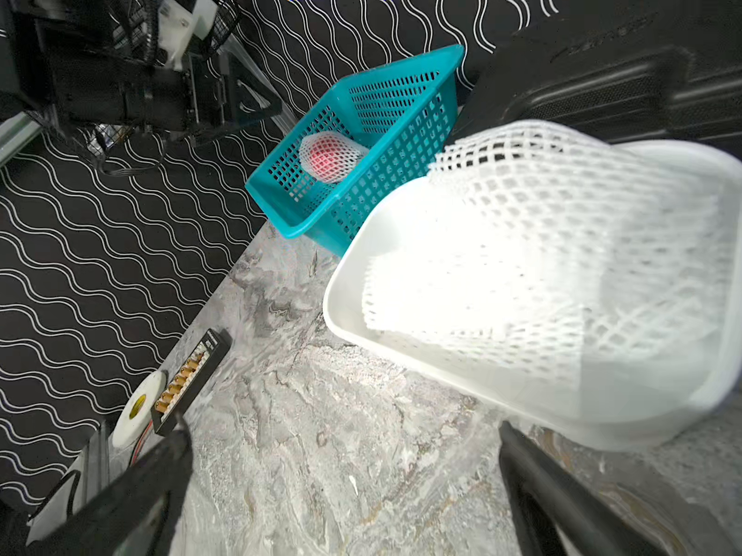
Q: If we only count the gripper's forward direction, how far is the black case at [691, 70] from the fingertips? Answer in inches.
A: The axial distance from the jaws to the black case at [691, 70] is 6.1 in.
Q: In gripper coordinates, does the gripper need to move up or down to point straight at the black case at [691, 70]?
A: To aim directly at the black case at [691, 70], the end effector must shift, in its own frame, up.
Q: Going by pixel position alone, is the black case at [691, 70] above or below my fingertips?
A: In the image, the black case at [691, 70] is above the fingertips.
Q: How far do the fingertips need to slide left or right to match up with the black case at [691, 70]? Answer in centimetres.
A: For the fingers to line up with the black case at [691, 70], the hand should shift 20.3 cm right.
